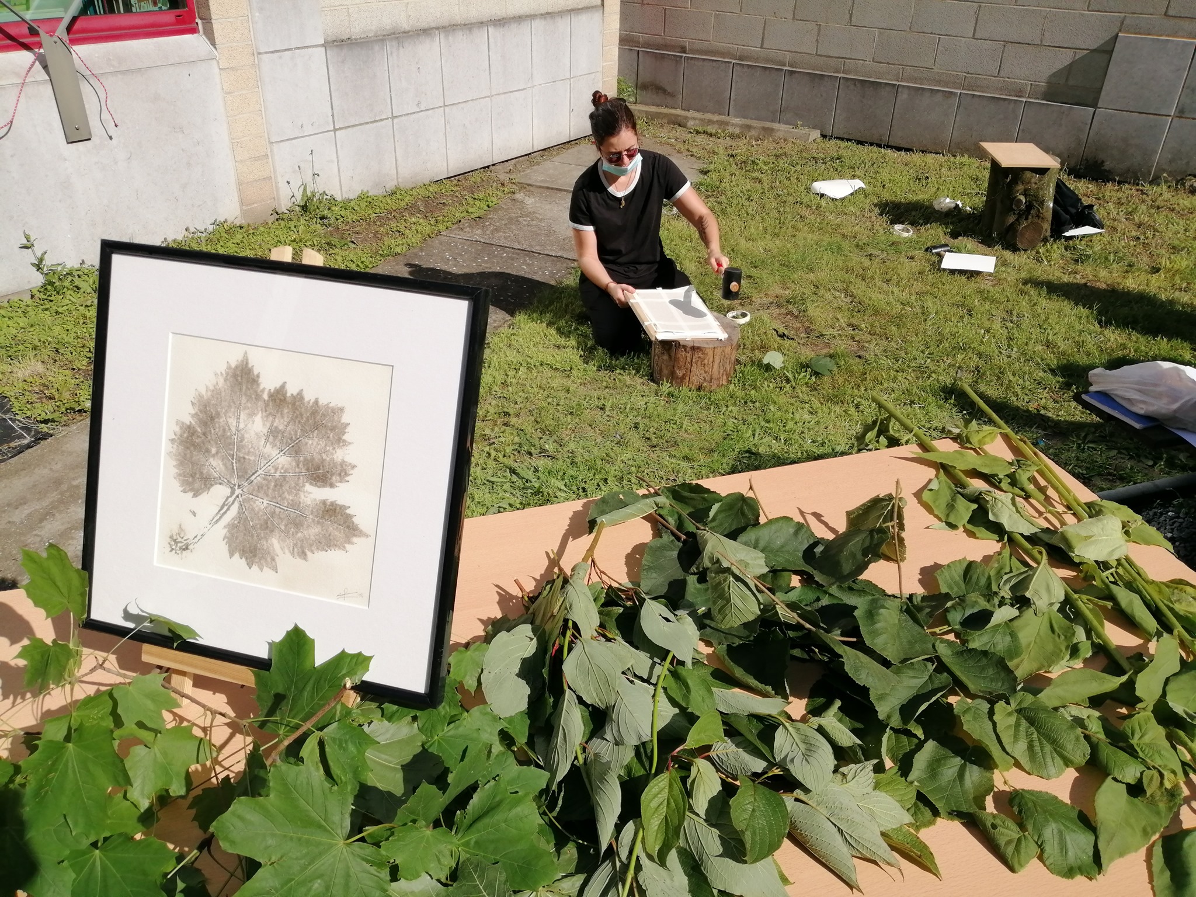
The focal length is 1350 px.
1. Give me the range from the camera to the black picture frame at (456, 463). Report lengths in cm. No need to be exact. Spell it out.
one hundred seventy centimetres
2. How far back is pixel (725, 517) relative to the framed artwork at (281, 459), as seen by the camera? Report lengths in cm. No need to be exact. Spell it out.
thirty-five centimetres
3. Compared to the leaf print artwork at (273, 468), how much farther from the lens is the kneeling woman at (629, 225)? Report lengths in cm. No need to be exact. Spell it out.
three hundred nineteen centimetres
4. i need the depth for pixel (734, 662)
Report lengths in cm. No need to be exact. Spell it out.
one hundred ninety-two centimetres
